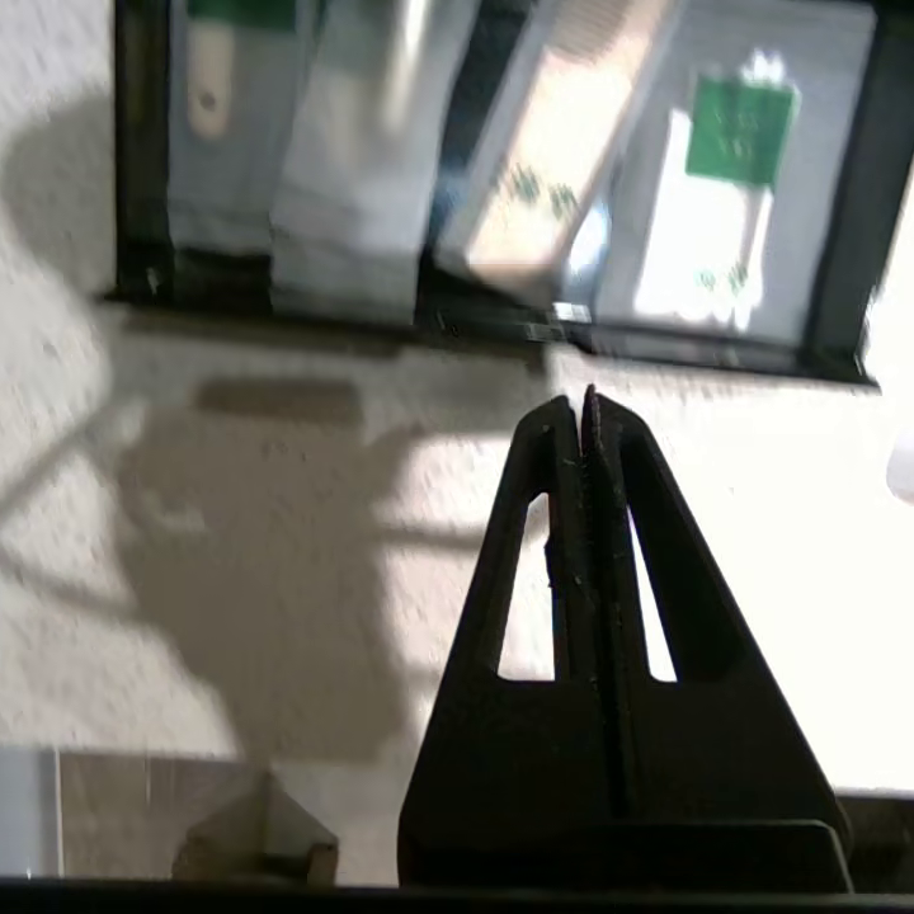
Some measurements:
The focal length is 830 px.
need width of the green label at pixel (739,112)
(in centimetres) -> Probably around 2.8 cm.
